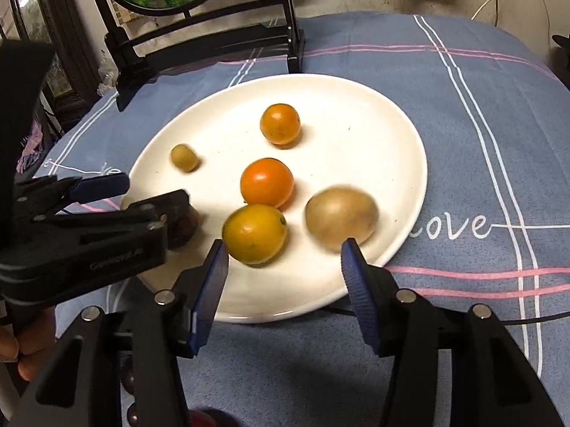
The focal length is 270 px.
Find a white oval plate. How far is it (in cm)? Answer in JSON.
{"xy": [359, 139], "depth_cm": 23.4}
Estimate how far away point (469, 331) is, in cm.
5.6
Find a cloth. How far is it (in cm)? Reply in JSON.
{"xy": [481, 109], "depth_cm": 22.3}
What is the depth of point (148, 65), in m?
0.45
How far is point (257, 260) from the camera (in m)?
0.16
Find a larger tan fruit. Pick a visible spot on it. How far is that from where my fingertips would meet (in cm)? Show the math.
Where the fingertips would meet: at (288, 251), depth ≈ 12.9 cm
Larger tan fruit: at (342, 212), depth ≈ 14.8 cm
Ahead = object depth - fingertip depth = 14.8 - 12.9 = 1.9 cm
Right of the fingertips ≈ 3.0 cm
Down from the fingertips ≈ -1.7 cm
Total distance = sqrt(ahead^2 + right^2 + down^2) = sqrt(1.9^2 + 3.0^2 + (-1.7)^2) = 3.9 cm
